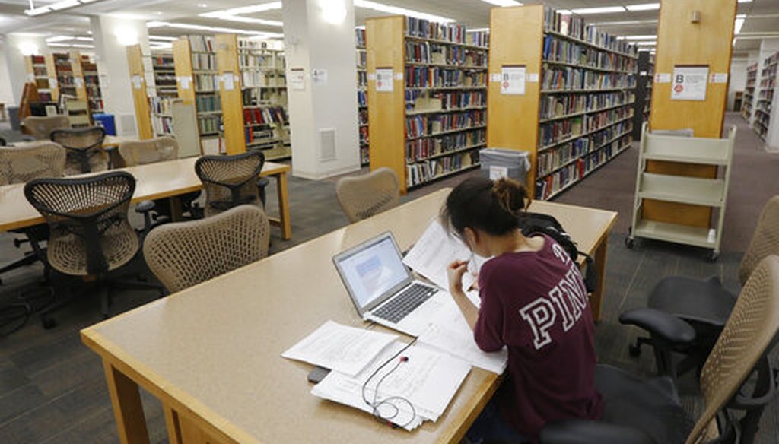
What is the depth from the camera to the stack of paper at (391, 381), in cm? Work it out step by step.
Edges: (312, 394), (471, 367)
Real span across the view: about 37.7 cm
Apparent span = sqrt((471 - 312)^2 + (394 - 367)^2) = 161 px
Focal length: about 490 px
Distance = focal length * real span / apparent span = 490 * 37.7 / 161 = 114.7 cm
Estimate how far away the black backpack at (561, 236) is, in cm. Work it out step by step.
Edges: (522, 212), (596, 281)
Real span across the view: about 38.3 cm
Apparent span = sqrt((596 - 522)^2 + (281 - 212)^2) = 101 px
Distance = focal length * real span / apparent span = 490 * 38.3 / 101 = 185.8 cm
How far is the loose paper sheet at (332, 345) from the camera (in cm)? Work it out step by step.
Edges: (281, 355), (398, 337)
Real span across the view: about 31.6 cm
Apparent span = sqrt((398 - 281)^2 + (355 - 337)^2) = 118 px
Distance = focal length * real span / apparent span = 490 * 31.6 / 118 = 131.2 cm
